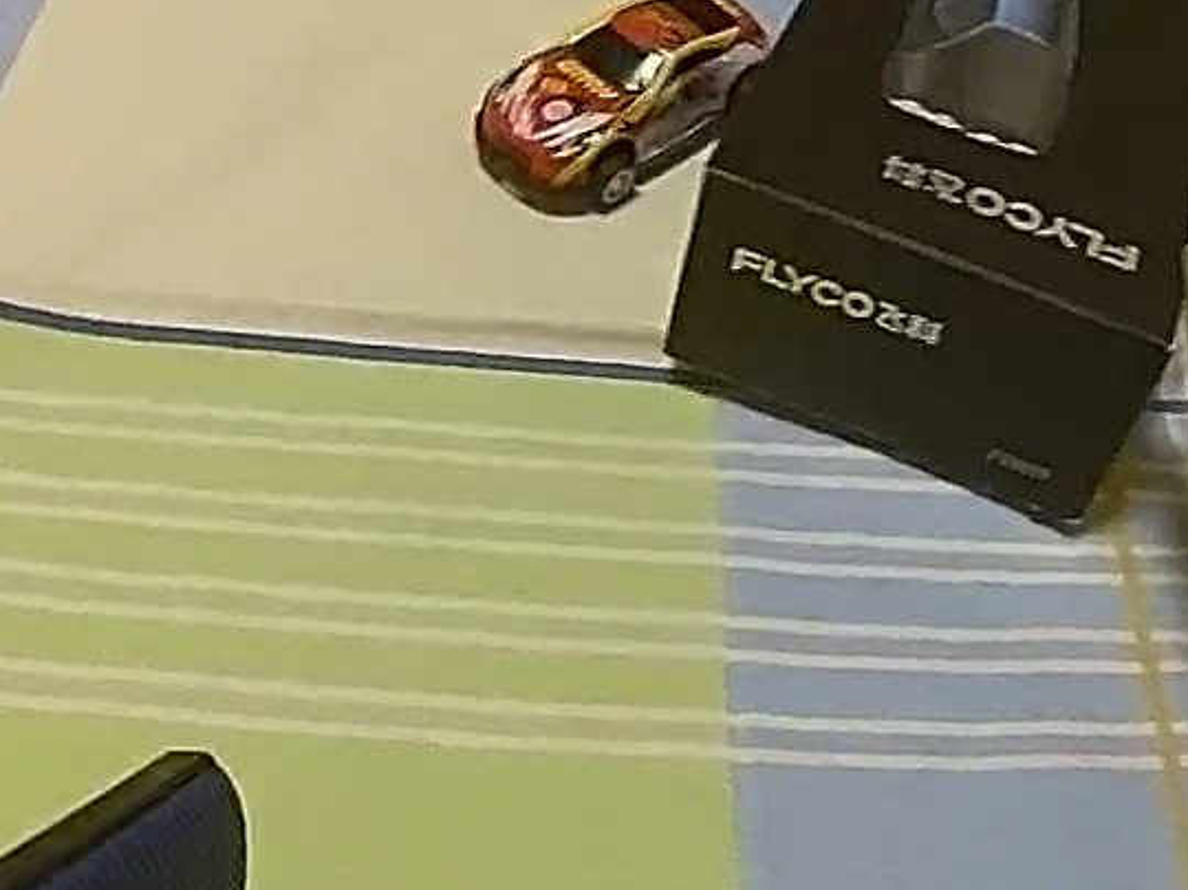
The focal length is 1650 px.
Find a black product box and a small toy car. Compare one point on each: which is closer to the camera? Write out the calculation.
Black product box: at (944, 212), depth ~ 25.9 cm
Small toy car: at (613, 104), depth ~ 30.4 cm
Depths: 25.9 < 30.4
Answer: black product box
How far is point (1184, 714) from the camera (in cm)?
25.9
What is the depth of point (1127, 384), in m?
0.257
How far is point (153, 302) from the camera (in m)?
0.273
